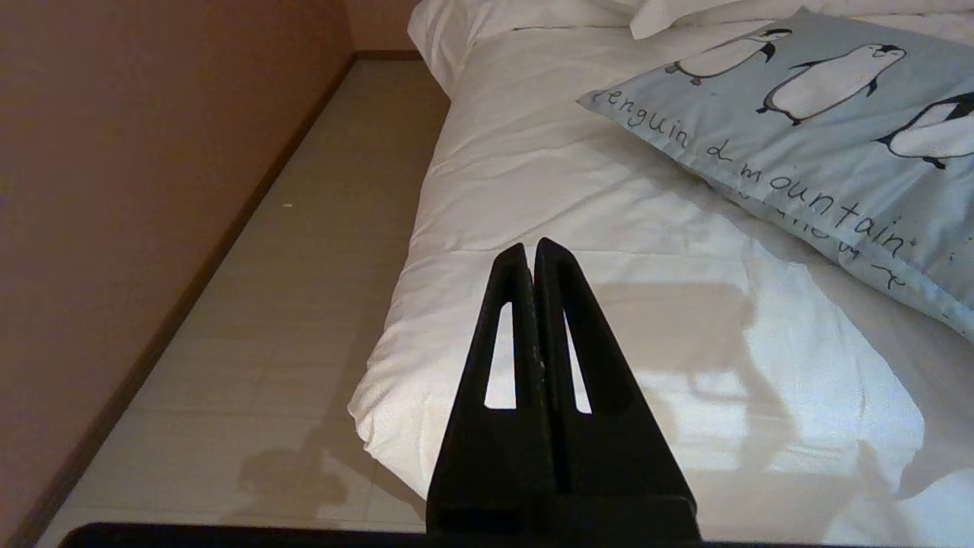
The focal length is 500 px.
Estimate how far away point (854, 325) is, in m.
0.439
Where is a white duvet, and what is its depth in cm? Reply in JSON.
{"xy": [806, 381], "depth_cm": 41.0}
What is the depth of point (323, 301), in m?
1.284
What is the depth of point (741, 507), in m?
0.392
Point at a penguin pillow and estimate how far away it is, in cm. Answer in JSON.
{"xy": [813, 115], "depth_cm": 46.2}
